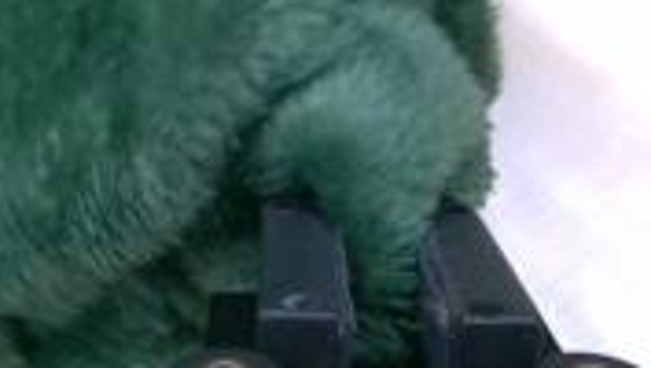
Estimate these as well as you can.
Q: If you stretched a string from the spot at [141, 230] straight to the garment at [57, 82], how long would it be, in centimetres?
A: Around 2.9 cm.
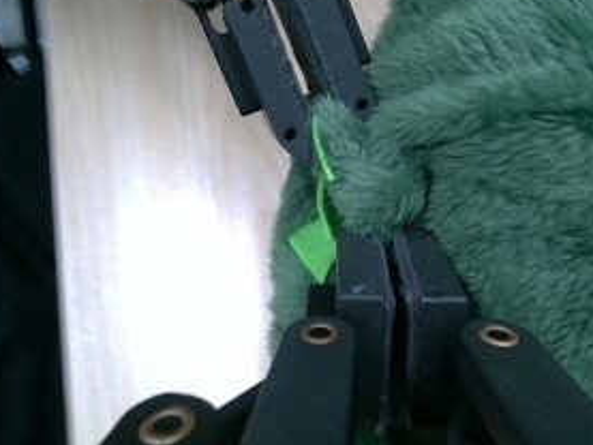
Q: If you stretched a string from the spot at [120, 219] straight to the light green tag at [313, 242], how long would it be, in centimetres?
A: Around 9.6 cm.
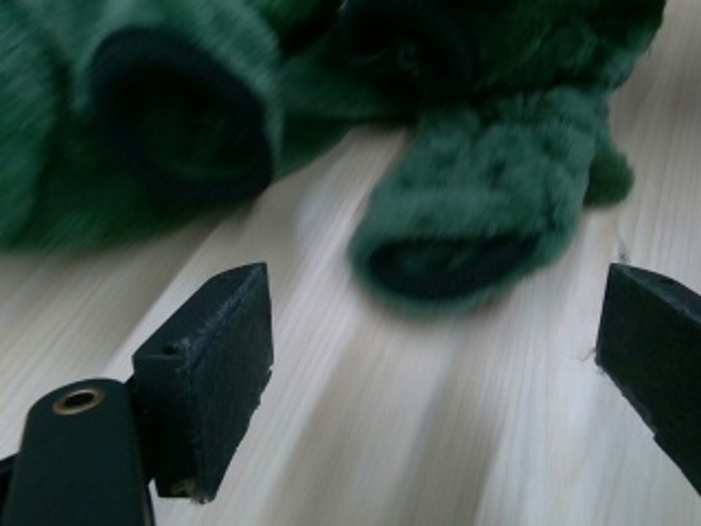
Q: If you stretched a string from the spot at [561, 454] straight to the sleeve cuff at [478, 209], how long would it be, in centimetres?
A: Around 7.2 cm.
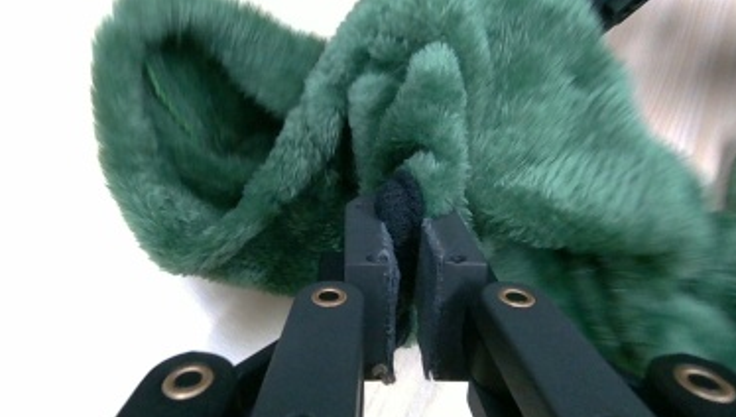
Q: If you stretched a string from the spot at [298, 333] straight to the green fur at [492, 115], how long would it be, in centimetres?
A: Around 9.2 cm.
